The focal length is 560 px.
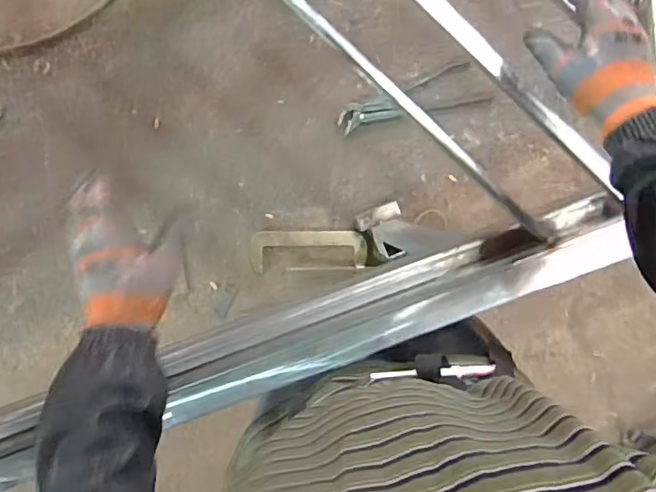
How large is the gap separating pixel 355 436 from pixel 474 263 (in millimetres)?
346

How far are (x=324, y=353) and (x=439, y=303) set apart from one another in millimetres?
155

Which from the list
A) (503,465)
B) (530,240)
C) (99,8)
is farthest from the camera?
(99,8)

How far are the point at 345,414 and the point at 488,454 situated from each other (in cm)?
15.3

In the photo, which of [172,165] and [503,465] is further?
[172,165]

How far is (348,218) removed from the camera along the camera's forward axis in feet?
4.78

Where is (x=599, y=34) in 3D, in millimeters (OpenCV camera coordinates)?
(247, -192, 522)

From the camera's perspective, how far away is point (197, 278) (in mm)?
1447

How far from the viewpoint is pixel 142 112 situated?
1.40 m

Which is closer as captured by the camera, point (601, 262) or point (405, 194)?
point (601, 262)

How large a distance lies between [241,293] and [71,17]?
0.79 metres

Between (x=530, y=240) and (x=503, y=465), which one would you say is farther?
(x=530, y=240)

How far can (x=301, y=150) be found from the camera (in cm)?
142.2

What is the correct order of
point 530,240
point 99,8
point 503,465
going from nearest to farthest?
point 503,465, point 530,240, point 99,8

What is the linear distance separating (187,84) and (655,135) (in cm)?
114.3

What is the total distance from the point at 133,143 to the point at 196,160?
161mm

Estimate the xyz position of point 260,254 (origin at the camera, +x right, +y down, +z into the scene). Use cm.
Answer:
(-17.4, 2.3, 144.3)

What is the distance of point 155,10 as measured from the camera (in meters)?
1.36

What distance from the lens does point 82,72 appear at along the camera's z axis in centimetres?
136.4

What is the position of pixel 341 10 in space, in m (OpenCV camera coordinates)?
(0.033, -0.586, 1.403)

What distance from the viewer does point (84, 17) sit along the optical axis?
135.1 cm

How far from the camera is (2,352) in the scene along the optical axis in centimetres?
145.1

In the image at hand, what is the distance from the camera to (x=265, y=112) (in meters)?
1.41
